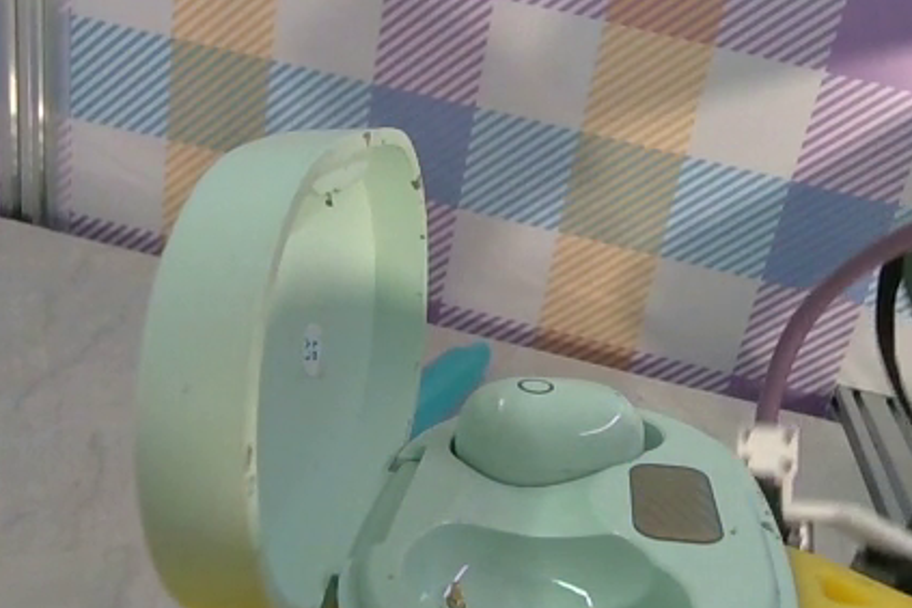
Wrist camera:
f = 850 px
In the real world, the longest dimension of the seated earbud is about 0.8 inches.
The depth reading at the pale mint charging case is 2.9 inches.
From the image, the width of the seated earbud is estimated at 0.4 inches.
